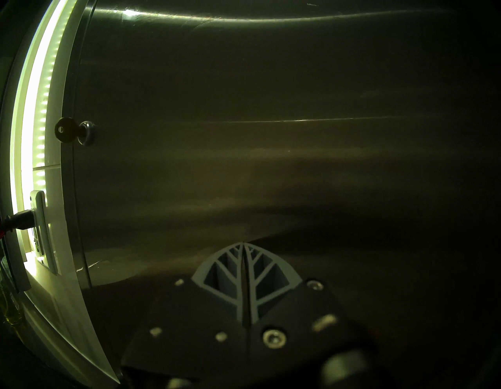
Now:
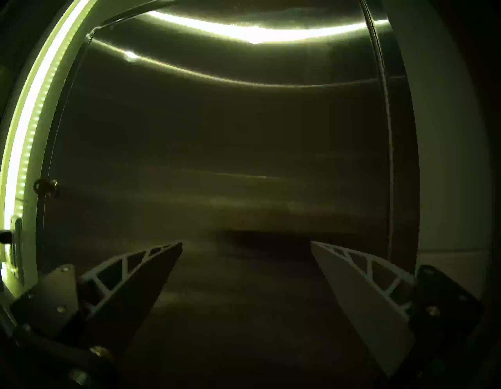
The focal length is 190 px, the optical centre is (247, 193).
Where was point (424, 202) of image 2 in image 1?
out of view
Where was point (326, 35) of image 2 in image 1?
out of view
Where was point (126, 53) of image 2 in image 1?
out of view
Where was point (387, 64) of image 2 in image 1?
out of view
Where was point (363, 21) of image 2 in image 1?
out of view
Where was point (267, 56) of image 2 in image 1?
out of view
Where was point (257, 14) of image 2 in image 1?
out of view
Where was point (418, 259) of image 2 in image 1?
out of view
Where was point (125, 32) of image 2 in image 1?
out of view
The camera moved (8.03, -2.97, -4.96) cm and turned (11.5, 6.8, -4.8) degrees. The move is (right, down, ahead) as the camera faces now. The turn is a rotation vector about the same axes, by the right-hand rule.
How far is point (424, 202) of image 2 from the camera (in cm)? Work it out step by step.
In image 1: out of view, so can't triangulate
Depth ≈ 13.7 cm
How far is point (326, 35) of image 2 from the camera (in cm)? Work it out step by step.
In image 1: out of view, so can't triangulate
Depth ≈ 15.8 cm
